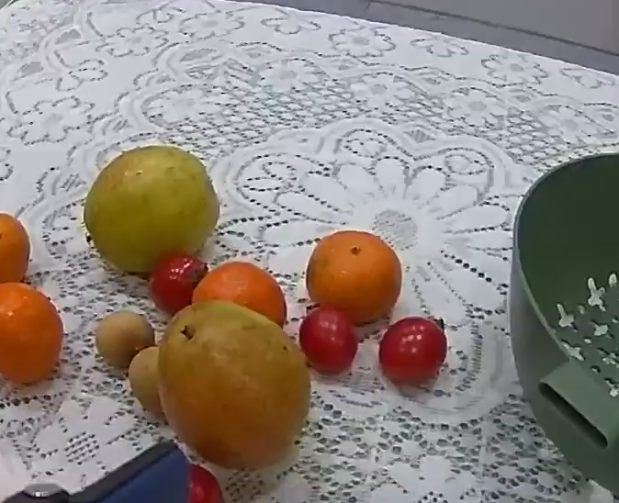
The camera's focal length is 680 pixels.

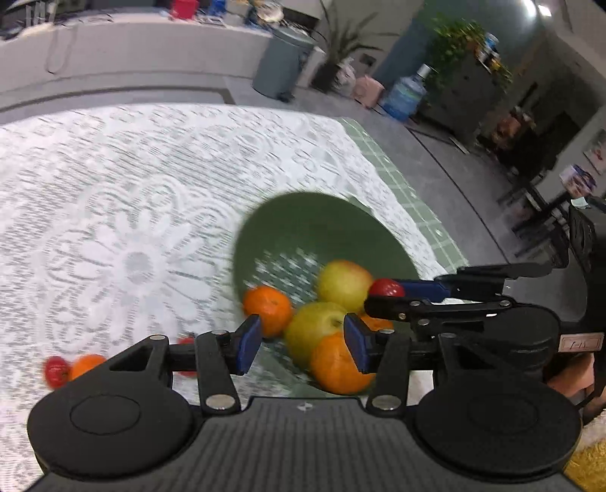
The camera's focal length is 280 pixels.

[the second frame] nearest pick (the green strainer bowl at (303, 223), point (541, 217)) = the green strainer bowl at (303, 223)
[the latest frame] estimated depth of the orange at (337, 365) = 0.180 m
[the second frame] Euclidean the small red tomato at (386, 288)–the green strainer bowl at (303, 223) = 0.126 m
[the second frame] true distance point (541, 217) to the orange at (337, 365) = 3.055 m
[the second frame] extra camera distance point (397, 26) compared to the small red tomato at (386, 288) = 1.460 m
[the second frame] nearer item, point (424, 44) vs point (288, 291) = point (288, 291)
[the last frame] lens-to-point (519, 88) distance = 2.848 m
